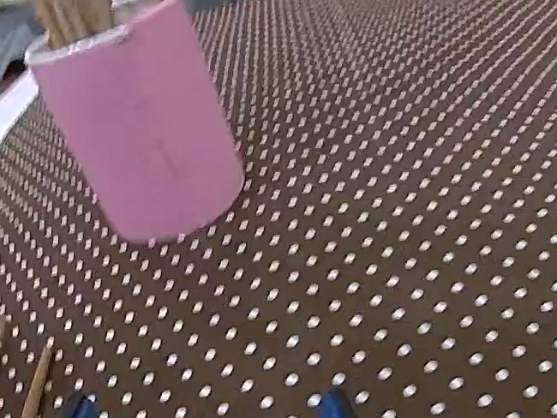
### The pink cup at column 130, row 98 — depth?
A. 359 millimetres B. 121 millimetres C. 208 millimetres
C

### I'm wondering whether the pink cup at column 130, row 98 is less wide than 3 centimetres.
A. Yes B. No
B

